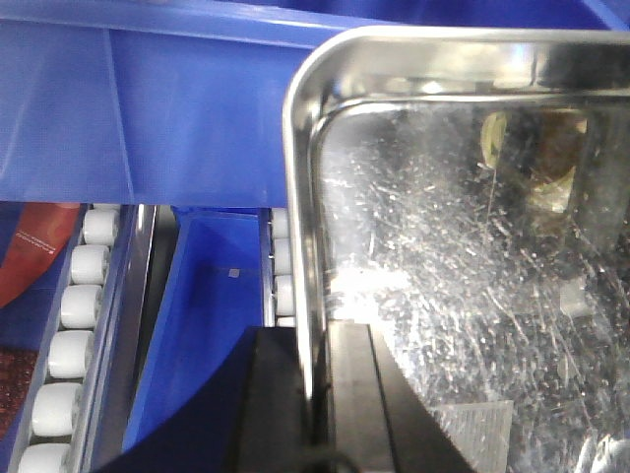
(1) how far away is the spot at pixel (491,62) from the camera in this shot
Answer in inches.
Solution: ~6.6 in
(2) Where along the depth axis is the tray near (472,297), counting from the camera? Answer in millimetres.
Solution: ~152 mm
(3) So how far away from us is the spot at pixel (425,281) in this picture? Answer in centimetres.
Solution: ~15.1 cm
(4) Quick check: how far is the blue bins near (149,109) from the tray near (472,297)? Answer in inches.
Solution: ~9.1 in
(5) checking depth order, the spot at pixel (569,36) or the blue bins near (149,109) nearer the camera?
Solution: the spot at pixel (569,36)
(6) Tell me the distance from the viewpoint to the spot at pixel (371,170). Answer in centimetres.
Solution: ~15.6 cm
